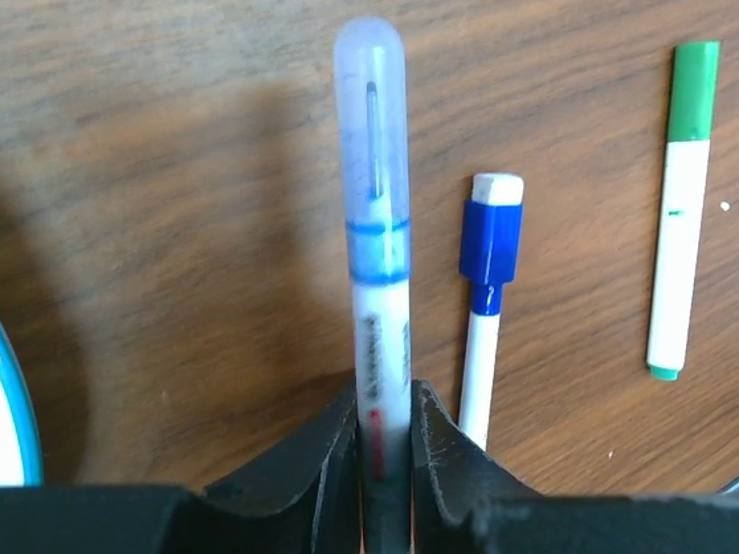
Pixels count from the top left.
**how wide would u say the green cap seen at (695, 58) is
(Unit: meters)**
0.014 metres.

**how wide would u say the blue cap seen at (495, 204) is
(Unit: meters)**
0.016 metres.

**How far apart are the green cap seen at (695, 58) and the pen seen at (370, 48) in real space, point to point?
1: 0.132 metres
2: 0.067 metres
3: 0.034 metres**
1

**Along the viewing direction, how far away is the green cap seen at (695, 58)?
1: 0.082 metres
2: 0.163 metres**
2

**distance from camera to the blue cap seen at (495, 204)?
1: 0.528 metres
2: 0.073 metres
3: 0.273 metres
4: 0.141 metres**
4

